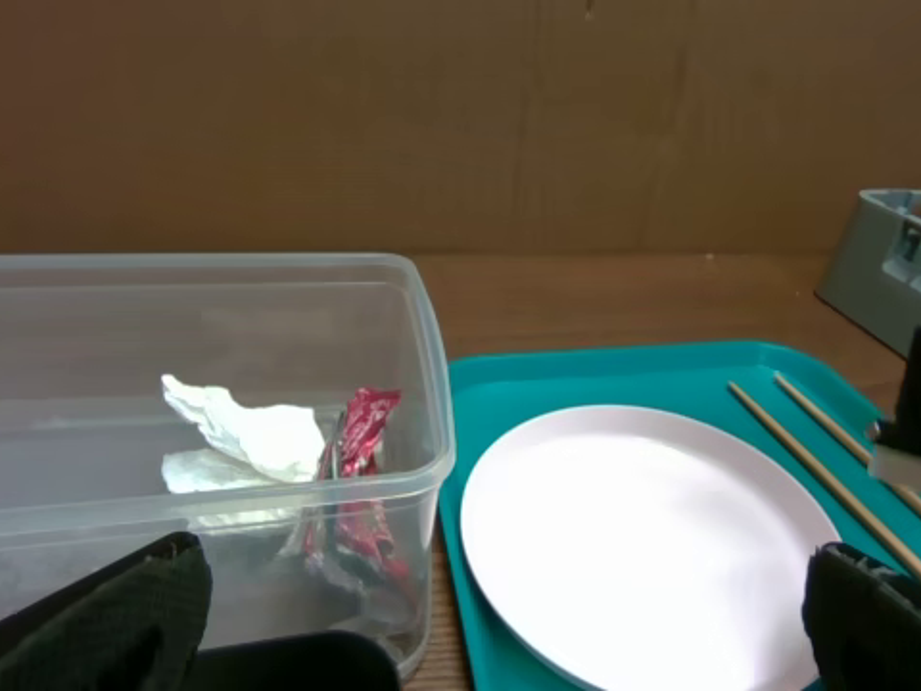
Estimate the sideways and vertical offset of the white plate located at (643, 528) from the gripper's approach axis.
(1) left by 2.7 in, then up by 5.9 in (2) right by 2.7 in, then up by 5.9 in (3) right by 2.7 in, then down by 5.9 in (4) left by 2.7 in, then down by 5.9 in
3
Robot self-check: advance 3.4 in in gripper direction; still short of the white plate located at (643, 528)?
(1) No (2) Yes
2
